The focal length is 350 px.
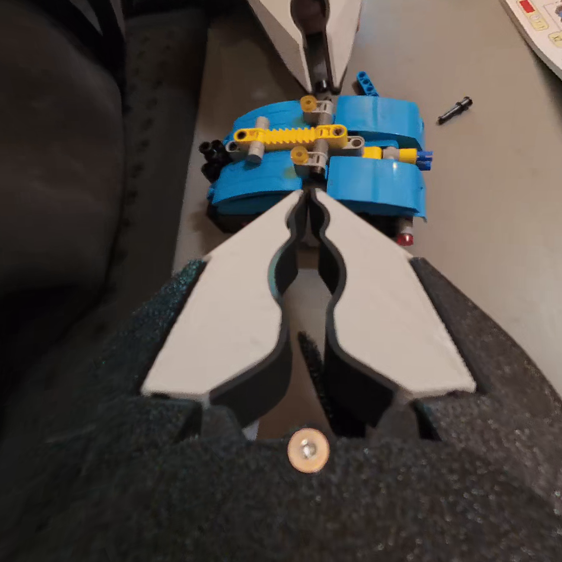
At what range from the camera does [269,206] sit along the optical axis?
175 millimetres

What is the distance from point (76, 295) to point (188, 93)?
174mm

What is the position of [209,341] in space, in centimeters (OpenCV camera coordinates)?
(-1.4, 1.2, 7.7)

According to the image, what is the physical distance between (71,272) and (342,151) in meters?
0.149

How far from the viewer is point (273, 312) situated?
82mm

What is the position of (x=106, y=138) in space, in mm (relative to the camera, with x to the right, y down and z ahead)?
(-109, -90, 219)

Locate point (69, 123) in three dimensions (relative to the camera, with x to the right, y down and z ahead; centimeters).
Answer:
(-11.3, -8.5, 18.7)

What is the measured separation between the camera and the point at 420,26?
0.242 metres

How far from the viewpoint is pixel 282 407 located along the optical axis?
186 millimetres

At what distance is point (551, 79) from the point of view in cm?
19.9

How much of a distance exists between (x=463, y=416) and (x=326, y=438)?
0.125 meters

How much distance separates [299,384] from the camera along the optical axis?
18.6 centimetres

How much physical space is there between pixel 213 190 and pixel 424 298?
0.137m

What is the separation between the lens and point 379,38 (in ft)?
0.819

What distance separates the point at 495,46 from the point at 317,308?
0.230 m

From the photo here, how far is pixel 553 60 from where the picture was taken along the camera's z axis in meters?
0.193

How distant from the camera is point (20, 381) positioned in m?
0.206
